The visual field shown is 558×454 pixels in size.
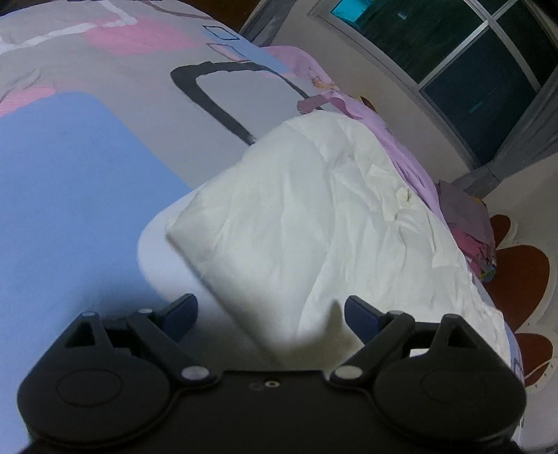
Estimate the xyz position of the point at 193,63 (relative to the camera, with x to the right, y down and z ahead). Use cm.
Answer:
(-10.8, -23.3, 28.0)

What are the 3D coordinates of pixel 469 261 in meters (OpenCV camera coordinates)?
(1.081, 0.135, 1.134)

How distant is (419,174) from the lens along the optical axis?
0.658 metres

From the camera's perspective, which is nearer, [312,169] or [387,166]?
[312,169]

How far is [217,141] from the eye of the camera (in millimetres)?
229

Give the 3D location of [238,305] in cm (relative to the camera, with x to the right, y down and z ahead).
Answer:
(-2.0, 3.8, 14.2)

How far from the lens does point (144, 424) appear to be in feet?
0.126

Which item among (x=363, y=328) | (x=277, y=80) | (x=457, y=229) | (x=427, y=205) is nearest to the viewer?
(x=363, y=328)

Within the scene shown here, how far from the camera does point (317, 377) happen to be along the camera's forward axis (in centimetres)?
5.9

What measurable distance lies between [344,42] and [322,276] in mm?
1786

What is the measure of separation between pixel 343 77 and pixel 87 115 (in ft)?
5.643

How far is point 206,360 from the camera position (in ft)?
0.413

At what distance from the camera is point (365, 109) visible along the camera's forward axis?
0.682m

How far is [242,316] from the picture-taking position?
14.3 centimetres

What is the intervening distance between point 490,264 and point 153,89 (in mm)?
1698

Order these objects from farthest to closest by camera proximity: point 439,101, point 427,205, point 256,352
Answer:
point 439,101 > point 427,205 > point 256,352

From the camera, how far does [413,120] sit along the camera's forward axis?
1.462 metres

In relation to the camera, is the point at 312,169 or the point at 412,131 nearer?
the point at 312,169

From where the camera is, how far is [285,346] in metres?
0.140

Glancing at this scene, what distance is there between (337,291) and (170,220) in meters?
0.116

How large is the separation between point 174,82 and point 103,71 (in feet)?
0.280

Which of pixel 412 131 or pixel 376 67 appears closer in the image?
pixel 376 67

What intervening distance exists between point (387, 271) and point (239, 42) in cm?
50.4
